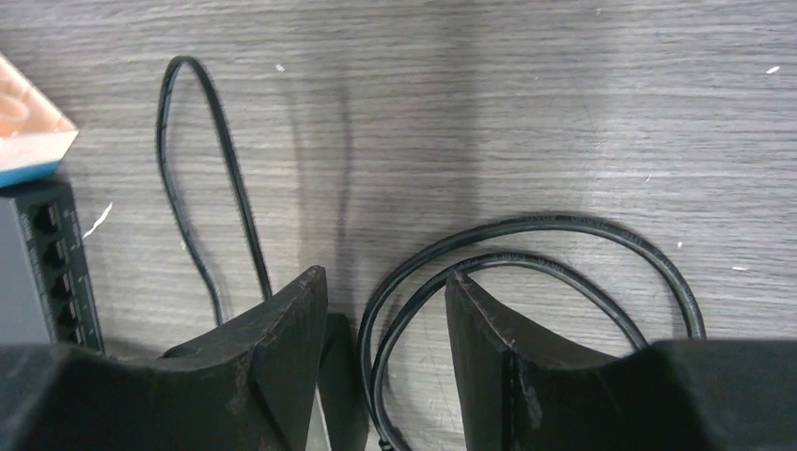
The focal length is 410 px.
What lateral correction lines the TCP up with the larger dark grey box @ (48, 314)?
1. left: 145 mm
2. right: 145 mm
1

